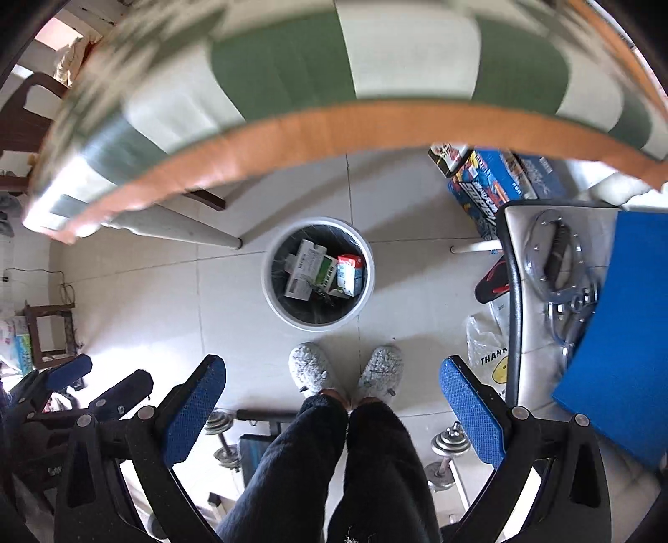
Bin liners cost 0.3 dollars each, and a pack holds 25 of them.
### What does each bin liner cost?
Each bin liner costs 0.3 dollars.

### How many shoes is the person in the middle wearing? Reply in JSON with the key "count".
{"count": 2}

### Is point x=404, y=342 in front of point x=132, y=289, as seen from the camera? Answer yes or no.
yes

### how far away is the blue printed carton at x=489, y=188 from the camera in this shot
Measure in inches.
22.3 inches

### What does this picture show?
It is a wide-angle view looking down at a person standing on a tiled floor in front of a bin with small boxes in it, near a table with a green and white checked cover.

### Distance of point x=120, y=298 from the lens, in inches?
39.7 inches

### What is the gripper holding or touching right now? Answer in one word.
Nothing

